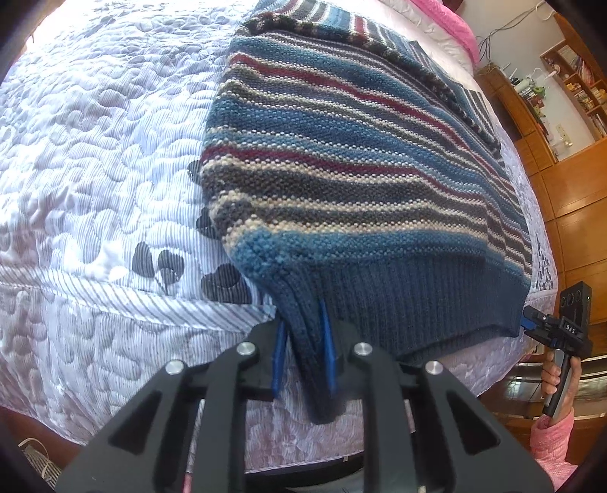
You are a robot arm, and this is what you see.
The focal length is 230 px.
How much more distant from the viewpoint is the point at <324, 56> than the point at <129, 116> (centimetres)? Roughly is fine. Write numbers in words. five centimetres
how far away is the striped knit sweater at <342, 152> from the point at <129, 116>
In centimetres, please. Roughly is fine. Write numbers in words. nineteen centimetres
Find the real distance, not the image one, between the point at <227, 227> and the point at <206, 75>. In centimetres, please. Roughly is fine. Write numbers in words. seventeen centimetres
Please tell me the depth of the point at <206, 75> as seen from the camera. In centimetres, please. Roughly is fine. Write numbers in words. sixteen centimetres
